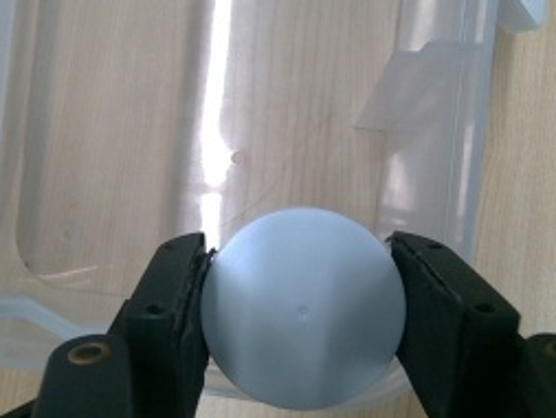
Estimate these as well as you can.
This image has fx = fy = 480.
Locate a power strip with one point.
power strip not visible
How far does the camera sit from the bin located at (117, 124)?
9.2 in
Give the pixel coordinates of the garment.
no garment in this image
